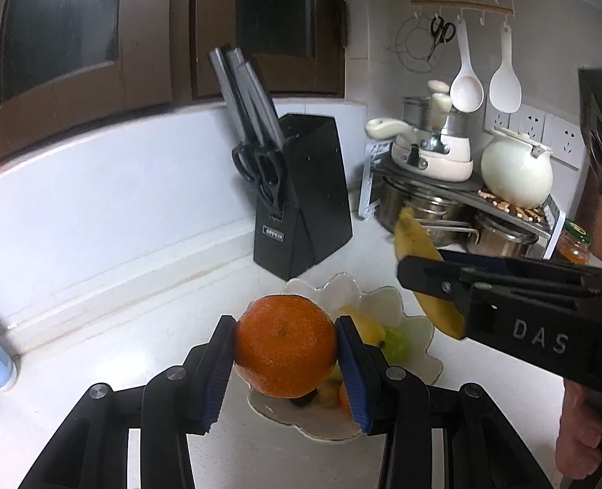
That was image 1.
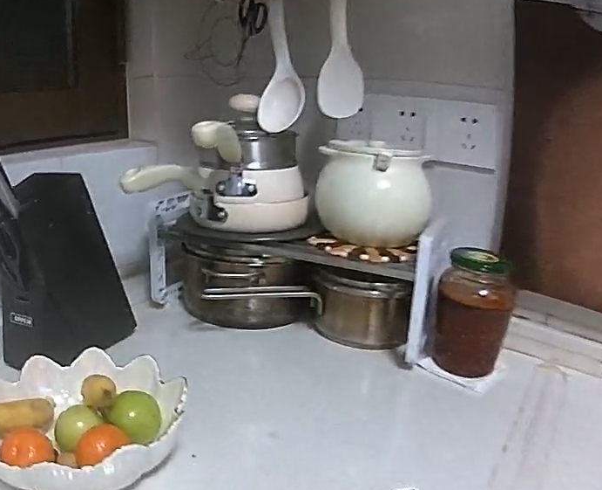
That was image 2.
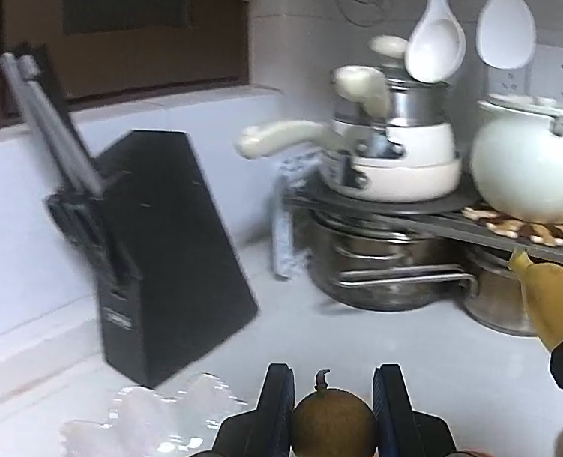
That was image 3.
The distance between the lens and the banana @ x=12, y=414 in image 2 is 399 mm.
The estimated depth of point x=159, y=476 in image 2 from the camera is 420 mm.
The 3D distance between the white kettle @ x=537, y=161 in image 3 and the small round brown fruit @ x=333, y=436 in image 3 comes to 415 mm.
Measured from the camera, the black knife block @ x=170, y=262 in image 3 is 414 mm away.
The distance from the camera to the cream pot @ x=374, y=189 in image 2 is 671 mm.
